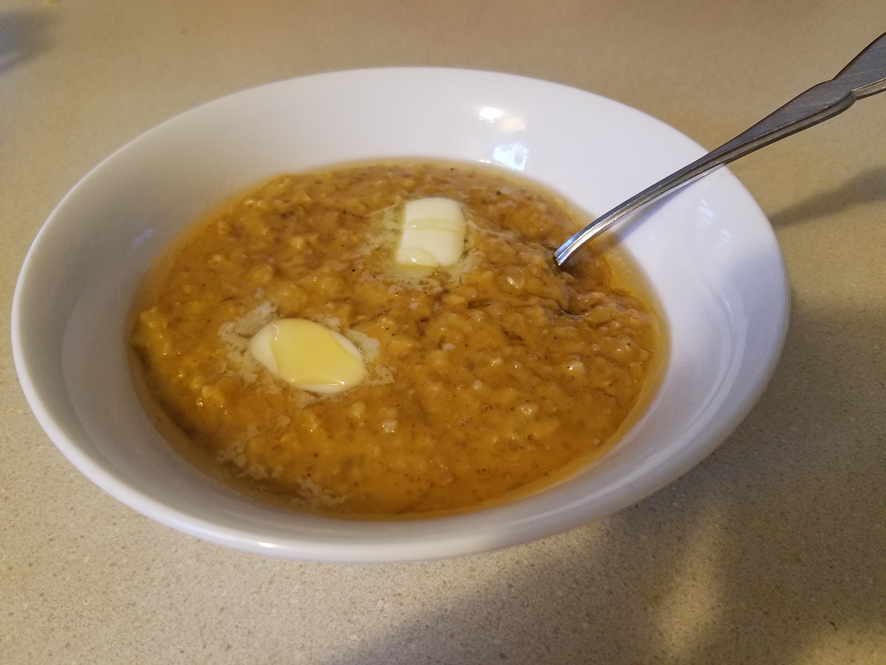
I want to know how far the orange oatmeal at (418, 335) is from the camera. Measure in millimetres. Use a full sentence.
The distance from the camera to the orange oatmeal at (418, 335) is 223 mm.
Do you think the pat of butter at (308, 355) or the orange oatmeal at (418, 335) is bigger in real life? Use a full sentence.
When the pat of butter at (308, 355) is compared to the orange oatmeal at (418, 335), the one with the greater longest dimension is the orange oatmeal.
